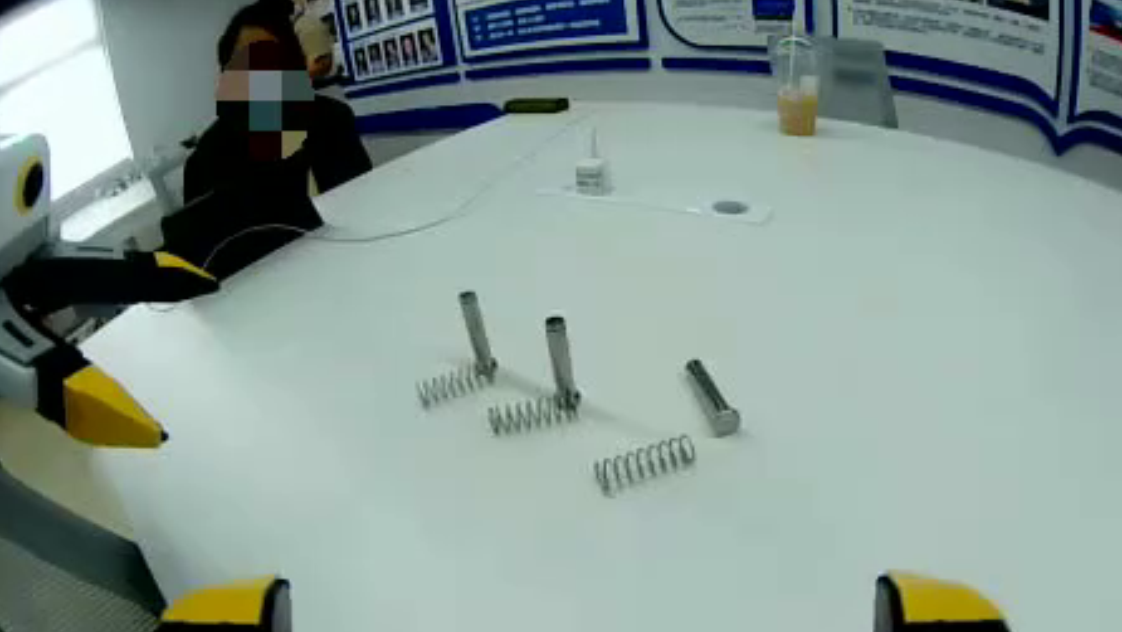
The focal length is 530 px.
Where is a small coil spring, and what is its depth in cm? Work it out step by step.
Location: (662, 457)
Endpoints: (597, 480), (694, 446)
Span in pixels = sqrt((694 - 597)**2 + (480 - 446)**2) = 103 px
Physical span ~ 5.6 cm
Distance from the camera = focal length * physical span / span in pixels = 530 * 5.6 / 103 = 28.8 cm
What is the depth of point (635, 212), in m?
0.567
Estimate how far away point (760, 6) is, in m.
1.788
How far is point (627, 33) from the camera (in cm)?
219.1
